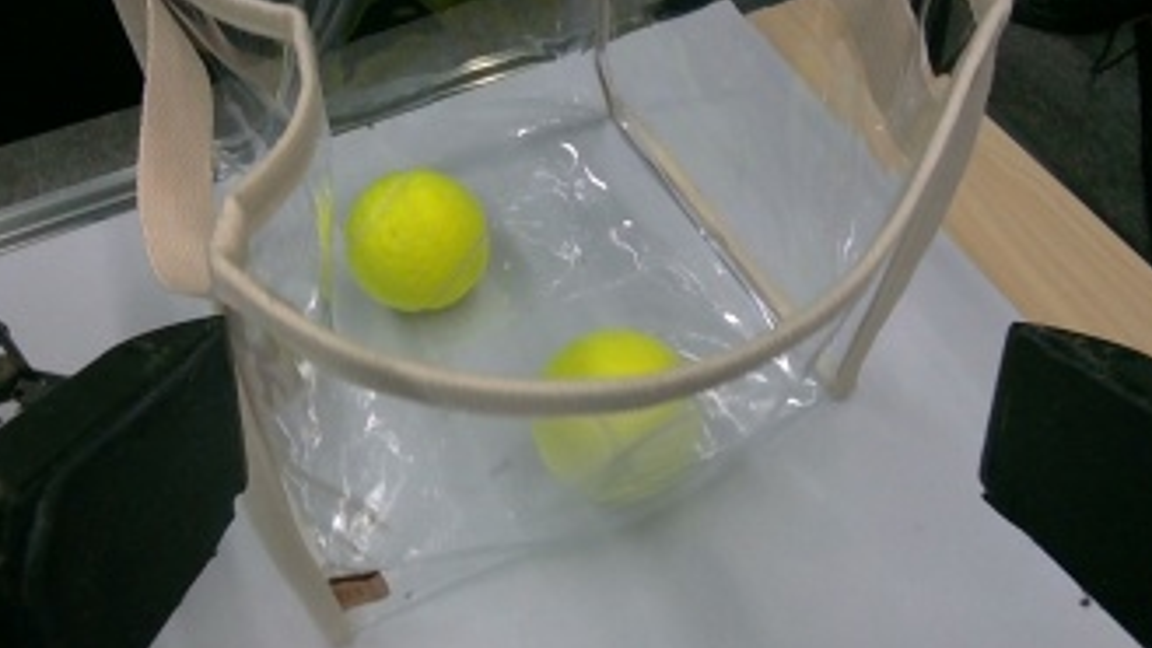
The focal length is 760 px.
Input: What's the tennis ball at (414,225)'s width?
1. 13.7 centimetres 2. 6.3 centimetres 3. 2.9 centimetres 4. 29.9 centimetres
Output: 2
